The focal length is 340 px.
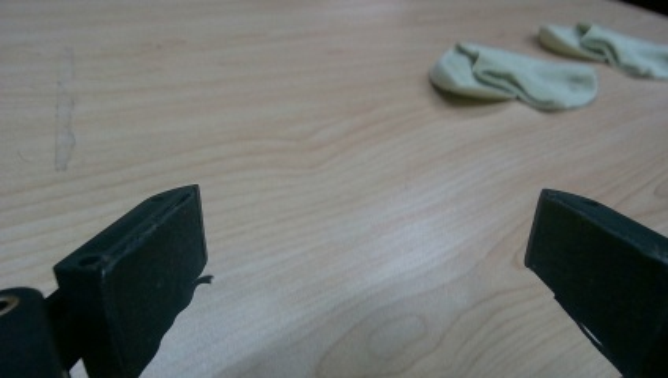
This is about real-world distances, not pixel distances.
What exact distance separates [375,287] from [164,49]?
263mm

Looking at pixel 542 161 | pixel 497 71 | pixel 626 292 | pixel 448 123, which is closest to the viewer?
pixel 626 292

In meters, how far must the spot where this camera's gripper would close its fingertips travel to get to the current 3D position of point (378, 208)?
0.055

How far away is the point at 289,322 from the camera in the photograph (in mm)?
123

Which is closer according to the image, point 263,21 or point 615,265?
point 615,265

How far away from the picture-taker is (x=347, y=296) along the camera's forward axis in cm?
13.2

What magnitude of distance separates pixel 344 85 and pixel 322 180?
0.107m

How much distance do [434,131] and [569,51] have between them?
229mm

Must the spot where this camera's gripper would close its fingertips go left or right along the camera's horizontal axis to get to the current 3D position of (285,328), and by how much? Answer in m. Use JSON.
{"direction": "left", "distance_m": 0.027}

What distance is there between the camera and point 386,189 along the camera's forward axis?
0.177 metres

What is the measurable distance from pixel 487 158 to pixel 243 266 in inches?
6.05

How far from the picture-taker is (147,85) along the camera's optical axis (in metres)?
0.235

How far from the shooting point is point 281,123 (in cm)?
21.3

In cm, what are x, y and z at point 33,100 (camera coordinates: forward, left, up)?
(21.1, 18.7, 5.6)

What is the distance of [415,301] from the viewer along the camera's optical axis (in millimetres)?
133

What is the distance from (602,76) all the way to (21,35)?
50.4 centimetres

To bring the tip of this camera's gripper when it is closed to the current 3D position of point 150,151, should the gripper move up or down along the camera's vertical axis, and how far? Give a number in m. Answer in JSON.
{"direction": "up", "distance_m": 0.028}

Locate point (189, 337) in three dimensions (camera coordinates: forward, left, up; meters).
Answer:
(0.115, 0.049, -0.050)

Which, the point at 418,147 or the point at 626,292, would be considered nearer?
the point at 626,292

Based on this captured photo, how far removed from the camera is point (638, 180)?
20.1 centimetres

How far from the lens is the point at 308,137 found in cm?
20.5

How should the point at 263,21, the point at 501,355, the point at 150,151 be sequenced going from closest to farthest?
the point at 501,355
the point at 150,151
the point at 263,21

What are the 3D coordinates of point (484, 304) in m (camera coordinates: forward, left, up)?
(0.134, -0.059, -0.046)

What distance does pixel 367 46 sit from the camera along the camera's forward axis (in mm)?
316

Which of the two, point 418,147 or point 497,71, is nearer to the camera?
point 418,147

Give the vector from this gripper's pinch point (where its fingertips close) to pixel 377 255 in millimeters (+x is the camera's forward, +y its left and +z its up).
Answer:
(33, -9, -21)

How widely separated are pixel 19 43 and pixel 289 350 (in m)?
0.326
